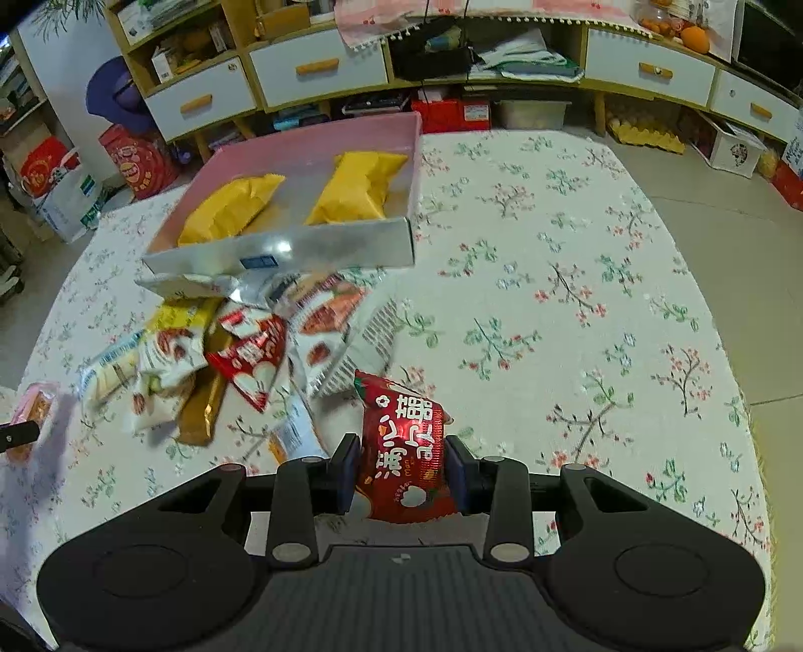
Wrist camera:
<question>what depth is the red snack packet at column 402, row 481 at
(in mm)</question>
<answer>~125 millimetres</answer>
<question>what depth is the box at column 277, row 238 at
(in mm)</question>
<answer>~255 millimetres</answer>
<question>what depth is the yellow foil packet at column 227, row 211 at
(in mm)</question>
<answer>~297 millimetres</answer>
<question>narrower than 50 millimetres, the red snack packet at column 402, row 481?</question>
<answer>yes</answer>
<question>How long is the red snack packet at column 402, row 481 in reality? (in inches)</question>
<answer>~2.1 inches</answer>
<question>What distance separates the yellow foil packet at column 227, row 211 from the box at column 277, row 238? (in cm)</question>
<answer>~9.2 centimetres</answer>
